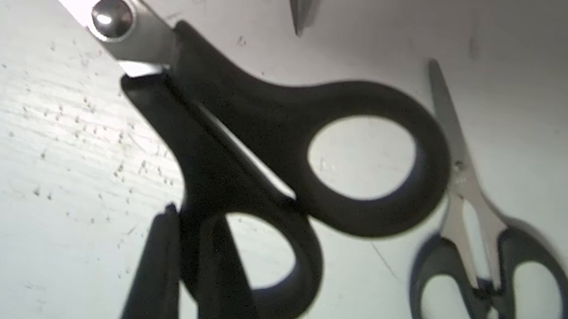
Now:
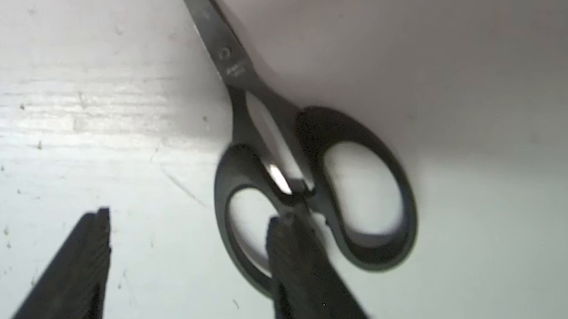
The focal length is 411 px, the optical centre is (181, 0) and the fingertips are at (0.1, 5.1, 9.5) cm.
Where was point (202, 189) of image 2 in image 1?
[399, 264]
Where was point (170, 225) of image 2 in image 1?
[360, 285]
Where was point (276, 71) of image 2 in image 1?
[488, 189]
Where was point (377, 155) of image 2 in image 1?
[555, 280]
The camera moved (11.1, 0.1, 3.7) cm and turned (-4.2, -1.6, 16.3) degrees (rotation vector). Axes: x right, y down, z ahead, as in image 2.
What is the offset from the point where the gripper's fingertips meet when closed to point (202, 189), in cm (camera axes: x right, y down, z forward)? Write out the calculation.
In image 1: (399, 264)
Lens distortion: small
Corrected for the turn = (399, 264) rotated by (4.2, 1.6, -16.3) degrees = (466, 157)
Shift in x = 466 − 202 = 264 px
Pixels from centre = 466 − 181 = 285 px
Depth = (focal length × move right − pixels from centre × move ahead) ÷ shift = (411 × 11.1 − 285 × 3.7) ÷ 264 = (4562.1 − 1054.5) ÷ 264 = 3507.6 ÷ 264 = 13.3 cm
Right of the camera ≈ 0.7 cm
Down from the camera ≈ 5.7 cm
Offset = (right, down, depth) − fingertips = (0.7, 5.7, 13.3) − (0.1, 5.1, 9.5) = (0.6, 0.6, 3.8) cm
Would closing now pinch that exact spot? no
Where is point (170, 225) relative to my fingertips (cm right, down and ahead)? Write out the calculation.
In image 1: (360, 285)
Lens distortion: small
Corrected for the turn = (360, 285) rotated by (4.2, 1.6, -16.3) degrees = (433, 186)
Shift in x = 433 − 170 = 263 px
Pixels from centre = 433 − 181 = 252 px
Depth = (focal length × move right − pixels from centre × move ahead) ÷ shift = (411 × 11.1 − 252 × 3.7) ÷ 263 = (4562.1 − 932.4) ÷ 263 = 3629.7 ÷ 263 = 13.8 cm
Right of the camera ≈ -0.4 cm
Down from the camera ≈ 7.1 cm
Offset = (right, down, depth) − fingertips = (-0.4, 7.1, 13.8) − (0.1, 5.1, 9.5) = (-0.5, 2.0, 4.3) cm
Would closing now pinch that exact spot? no
